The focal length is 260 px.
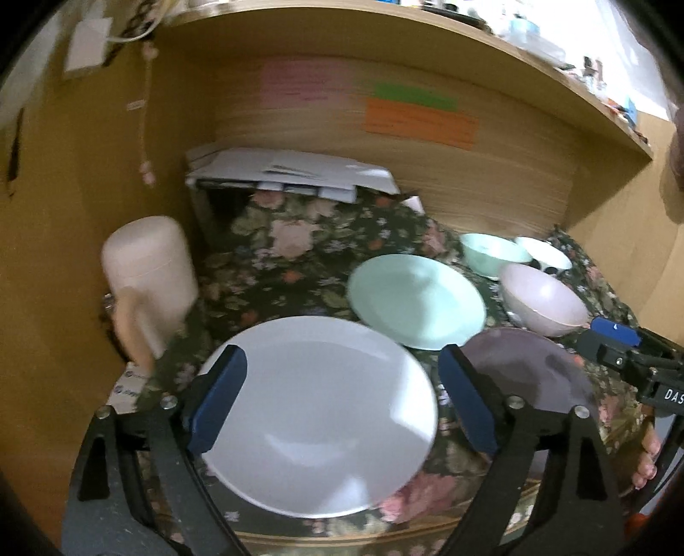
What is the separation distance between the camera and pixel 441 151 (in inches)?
16.17

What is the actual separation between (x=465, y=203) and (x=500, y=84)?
0.251 metres

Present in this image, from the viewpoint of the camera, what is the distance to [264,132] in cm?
38.2

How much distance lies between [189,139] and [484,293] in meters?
0.494

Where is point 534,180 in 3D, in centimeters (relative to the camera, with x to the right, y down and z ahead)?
(41.8, -20.7, 43.0)

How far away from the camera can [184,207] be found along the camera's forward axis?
0.296m

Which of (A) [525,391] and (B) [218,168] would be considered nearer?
(A) [525,391]

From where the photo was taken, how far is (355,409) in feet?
0.666

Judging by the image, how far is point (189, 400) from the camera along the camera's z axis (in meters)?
0.068

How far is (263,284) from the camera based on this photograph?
33.7 centimetres

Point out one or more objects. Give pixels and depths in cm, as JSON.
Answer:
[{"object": "white mug", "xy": [145, 274], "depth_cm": 15.8}, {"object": "white plate", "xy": [316, 415], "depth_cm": 19.5}, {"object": "mint plate", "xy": [416, 295], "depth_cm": 35.1}]

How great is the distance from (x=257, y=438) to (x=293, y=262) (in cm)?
22.9

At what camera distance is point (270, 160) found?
311mm

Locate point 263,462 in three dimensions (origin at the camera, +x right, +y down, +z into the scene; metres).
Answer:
(-0.057, 0.135, 0.147)

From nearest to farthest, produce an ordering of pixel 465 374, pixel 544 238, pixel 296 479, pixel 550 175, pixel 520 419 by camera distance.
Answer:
pixel 520 419 < pixel 465 374 < pixel 296 479 < pixel 550 175 < pixel 544 238

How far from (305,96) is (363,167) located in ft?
0.529

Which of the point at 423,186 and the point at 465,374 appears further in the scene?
the point at 423,186

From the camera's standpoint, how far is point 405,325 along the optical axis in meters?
0.303
